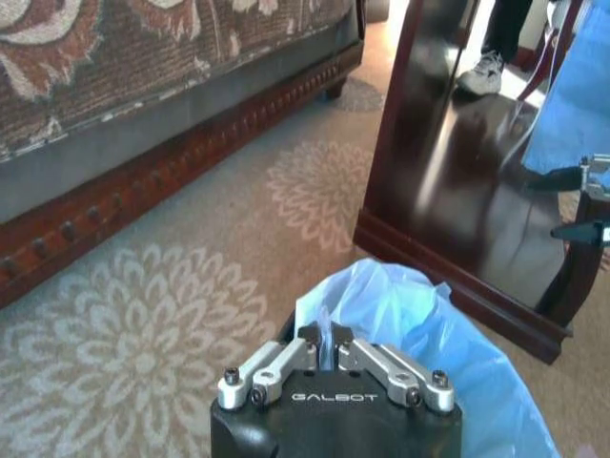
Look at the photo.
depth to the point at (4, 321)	0.506 m.
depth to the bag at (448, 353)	0.286 m.
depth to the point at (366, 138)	1.138 m.
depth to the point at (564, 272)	0.580 m.
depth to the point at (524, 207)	0.840 m.
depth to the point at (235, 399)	0.116 m.
